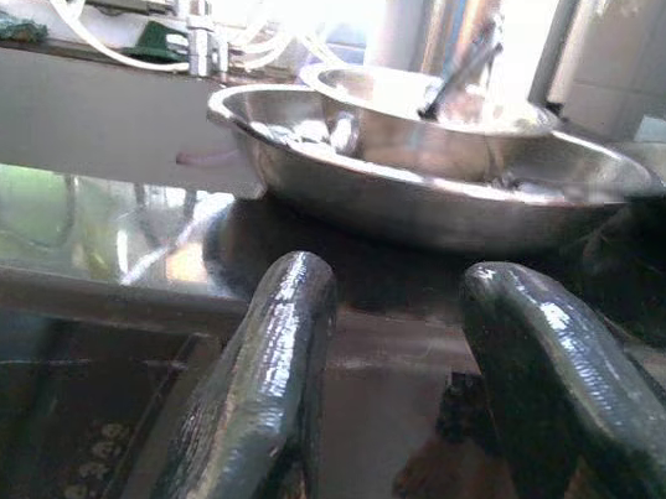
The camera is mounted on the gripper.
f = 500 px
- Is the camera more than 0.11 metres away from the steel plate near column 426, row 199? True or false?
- True
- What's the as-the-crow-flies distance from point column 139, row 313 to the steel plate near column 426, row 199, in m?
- 0.087 metres
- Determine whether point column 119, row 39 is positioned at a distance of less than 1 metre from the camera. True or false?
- True
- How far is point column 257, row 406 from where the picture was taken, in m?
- 0.057 metres
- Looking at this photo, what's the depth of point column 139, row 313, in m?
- 0.129 metres
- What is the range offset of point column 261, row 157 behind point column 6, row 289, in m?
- 0.059 metres
